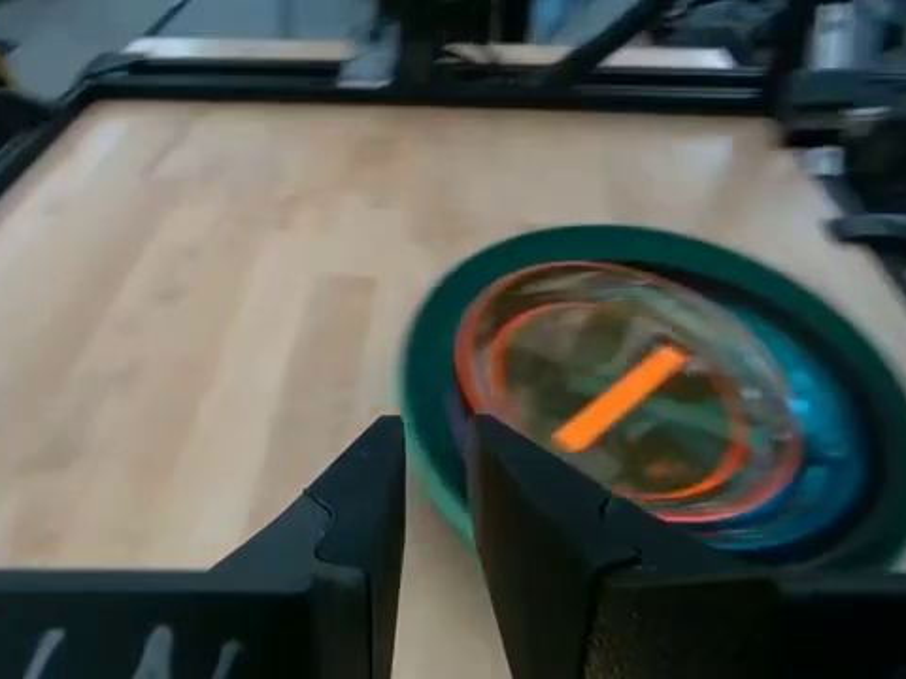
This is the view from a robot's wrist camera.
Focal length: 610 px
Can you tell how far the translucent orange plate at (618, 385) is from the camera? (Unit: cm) 29.4 cm.
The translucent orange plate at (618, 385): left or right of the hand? Confirmed: right.
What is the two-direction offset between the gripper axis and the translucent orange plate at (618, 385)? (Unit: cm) Shift 10.6 cm to the right and 6.3 cm down.
